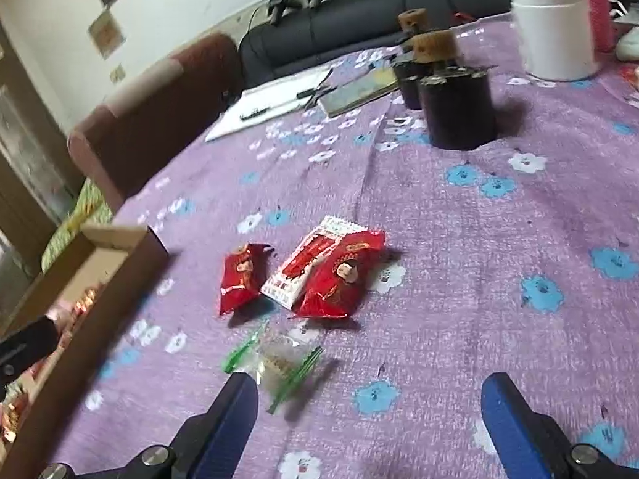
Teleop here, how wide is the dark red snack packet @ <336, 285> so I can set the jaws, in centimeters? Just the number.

3.0

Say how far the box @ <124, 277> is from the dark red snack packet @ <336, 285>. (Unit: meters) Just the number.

0.217

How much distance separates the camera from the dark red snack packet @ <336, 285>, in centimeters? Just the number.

20.2

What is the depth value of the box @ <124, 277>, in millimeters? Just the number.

286

